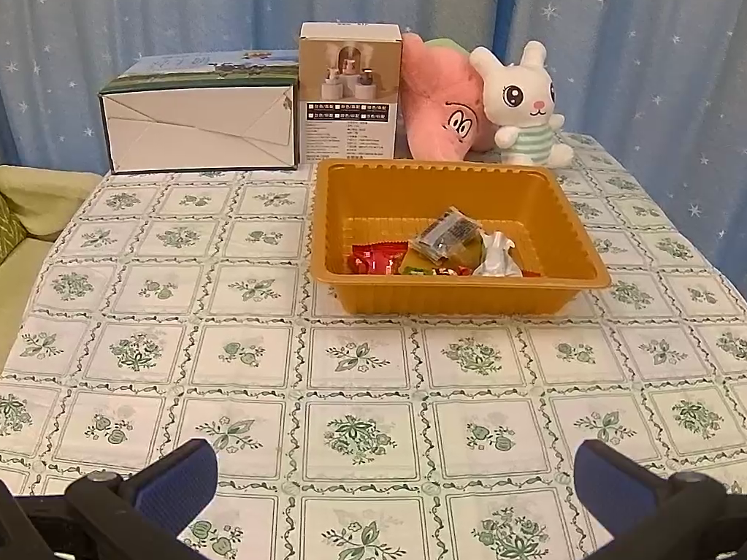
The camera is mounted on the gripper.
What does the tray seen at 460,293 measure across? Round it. 27 centimetres
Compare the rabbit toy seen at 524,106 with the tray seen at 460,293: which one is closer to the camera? The tray
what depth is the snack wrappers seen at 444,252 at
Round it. 55 centimetres
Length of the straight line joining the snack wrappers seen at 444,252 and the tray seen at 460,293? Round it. 8 centimetres
